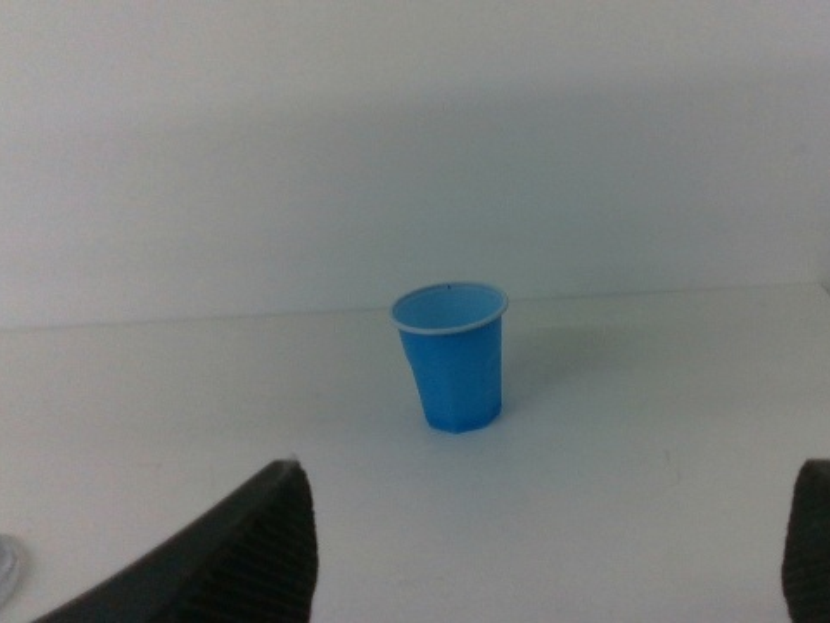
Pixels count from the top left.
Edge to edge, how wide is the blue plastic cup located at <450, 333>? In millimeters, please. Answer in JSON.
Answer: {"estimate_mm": 56}
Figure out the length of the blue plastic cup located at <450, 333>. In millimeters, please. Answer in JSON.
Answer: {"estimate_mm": 93}
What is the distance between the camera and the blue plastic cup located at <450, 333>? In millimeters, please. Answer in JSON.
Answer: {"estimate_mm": 436}
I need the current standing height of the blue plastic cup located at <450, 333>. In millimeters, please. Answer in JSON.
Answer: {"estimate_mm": 81}
